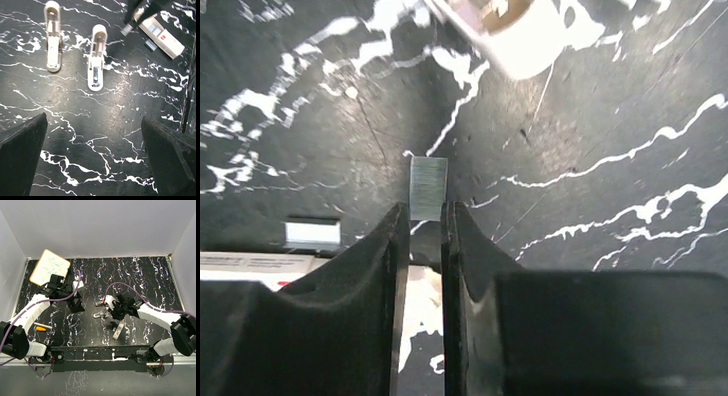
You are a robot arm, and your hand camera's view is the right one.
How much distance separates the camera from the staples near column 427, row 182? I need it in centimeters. 14.6 centimeters
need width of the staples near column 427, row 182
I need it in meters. 0.013 meters
